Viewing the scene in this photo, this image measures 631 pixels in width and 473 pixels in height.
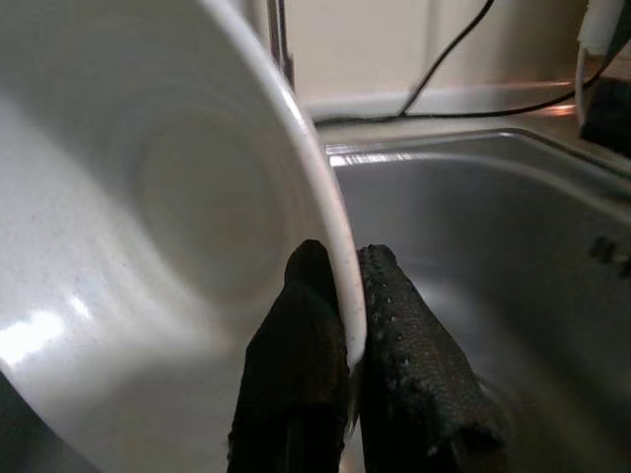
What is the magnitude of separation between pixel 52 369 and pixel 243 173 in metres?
0.104

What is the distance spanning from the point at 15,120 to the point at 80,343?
0.081 m

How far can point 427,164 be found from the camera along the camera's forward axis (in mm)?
410

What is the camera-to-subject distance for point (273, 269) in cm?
12.9

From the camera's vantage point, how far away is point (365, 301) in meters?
0.068

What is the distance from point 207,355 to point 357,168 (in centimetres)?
29.3

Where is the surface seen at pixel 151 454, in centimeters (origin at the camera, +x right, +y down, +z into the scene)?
(-5.5, 7.5, 13.3)

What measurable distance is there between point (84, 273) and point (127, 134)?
59 mm

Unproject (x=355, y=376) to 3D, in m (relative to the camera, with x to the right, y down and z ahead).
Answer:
(0.007, 0.024, 0.065)

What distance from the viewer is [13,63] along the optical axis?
0.366ft

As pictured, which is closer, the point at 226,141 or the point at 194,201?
the point at 226,141

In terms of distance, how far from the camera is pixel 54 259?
0.148 meters

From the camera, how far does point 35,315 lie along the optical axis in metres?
0.146

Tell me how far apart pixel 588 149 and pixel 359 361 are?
0.429m

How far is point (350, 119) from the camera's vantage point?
48.3 centimetres

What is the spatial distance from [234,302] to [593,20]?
1.446ft

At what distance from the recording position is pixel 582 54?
40.1 centimetres

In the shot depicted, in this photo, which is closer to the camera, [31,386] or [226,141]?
[226,141]

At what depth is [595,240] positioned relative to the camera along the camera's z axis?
311 millimetres

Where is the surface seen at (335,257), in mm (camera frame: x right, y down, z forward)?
(3, 4, 63)

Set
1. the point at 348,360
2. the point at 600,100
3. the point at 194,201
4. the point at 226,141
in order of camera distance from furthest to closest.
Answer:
1. the point at 600,100
2. the point at 194,201
3. the point at 226,141
4. the point at 348,360

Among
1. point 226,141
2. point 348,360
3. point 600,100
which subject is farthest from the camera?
point 600,100

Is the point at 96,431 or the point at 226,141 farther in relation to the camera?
the point at 96,431
